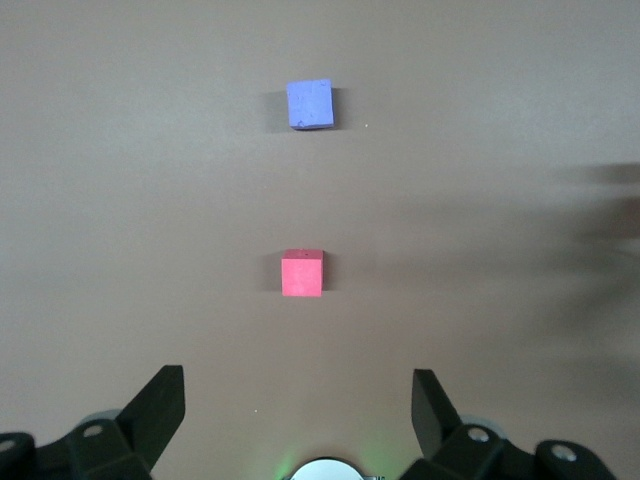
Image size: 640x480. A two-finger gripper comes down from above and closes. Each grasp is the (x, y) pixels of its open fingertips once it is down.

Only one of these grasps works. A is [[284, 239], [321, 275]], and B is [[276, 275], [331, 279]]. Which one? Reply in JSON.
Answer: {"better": "B", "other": "finger_hits_object"}

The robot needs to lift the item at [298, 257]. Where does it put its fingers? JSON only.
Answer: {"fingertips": [[279, 271], [328, 272]]}

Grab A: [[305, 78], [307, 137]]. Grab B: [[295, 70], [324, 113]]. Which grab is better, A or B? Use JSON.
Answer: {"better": "A", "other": "finger_hits_object"}

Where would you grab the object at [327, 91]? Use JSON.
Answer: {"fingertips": [[283, 108], [339, 105]]}

